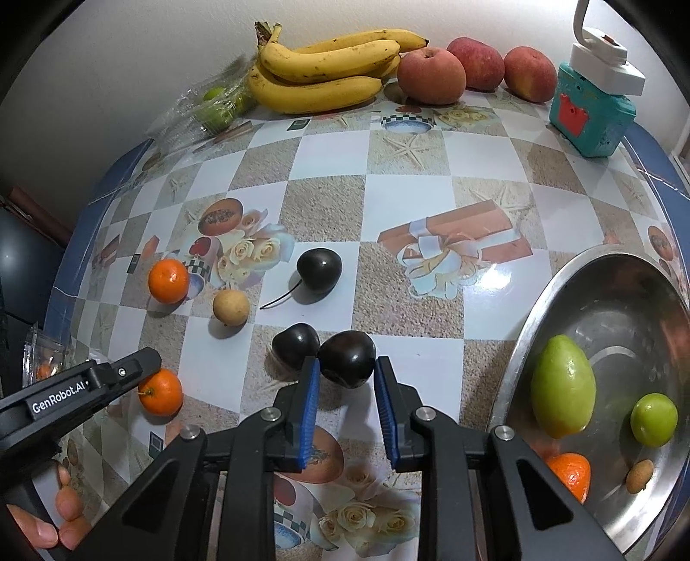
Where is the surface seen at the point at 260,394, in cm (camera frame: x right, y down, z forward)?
(-5.3, 6.2, 15.4)

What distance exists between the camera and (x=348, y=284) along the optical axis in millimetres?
166

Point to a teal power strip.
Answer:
(591, 116)

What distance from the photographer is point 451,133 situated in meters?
0.192

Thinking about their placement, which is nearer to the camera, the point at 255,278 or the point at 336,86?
the point at 255,278

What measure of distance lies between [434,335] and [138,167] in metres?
0.548

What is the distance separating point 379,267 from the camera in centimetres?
16.5

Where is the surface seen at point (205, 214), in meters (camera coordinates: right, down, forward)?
(-0.135, -0.080, 0.224)

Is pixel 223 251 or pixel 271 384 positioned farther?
pixel 223 251

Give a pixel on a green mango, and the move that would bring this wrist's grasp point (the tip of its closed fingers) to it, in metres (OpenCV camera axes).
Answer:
(562, 384), offset (0.105, 0.006, -0.040)

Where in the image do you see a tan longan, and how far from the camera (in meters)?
[230,307], 0.157 meters

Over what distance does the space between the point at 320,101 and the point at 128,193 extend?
343 millimetres

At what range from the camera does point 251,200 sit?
0.213 m

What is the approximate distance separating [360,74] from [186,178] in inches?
9.29

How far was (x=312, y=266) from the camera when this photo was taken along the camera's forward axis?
0.154 meters

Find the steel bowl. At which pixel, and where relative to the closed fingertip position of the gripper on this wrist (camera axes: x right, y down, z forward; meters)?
(539, 310), offset (0.094, -0.030, -0.026)

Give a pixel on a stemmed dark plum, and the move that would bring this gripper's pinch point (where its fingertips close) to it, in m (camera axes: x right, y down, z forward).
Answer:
[319,269], offset (-0.015, -0.052, 0.024)

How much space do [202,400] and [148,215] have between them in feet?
0.819

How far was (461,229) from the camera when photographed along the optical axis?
16.1 cm

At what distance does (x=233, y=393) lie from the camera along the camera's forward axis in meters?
0.158

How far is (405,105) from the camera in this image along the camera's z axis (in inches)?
8.69

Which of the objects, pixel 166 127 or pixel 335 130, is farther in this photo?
pixel 166 127
